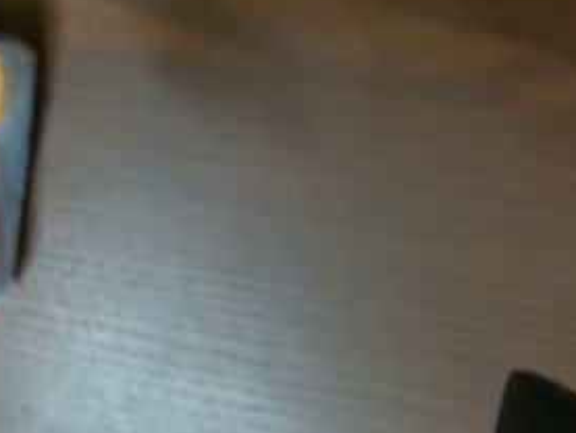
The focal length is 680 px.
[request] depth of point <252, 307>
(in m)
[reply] Approximately 0.199 m.
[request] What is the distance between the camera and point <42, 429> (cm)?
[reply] Maybe 20.8 cm.
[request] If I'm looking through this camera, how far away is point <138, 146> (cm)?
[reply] That's 18.7 cm.
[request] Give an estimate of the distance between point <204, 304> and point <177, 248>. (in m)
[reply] Close to 0.019 m.
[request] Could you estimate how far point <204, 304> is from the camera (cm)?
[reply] I'd say 19.9 cm.
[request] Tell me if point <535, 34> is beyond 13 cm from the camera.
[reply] yes
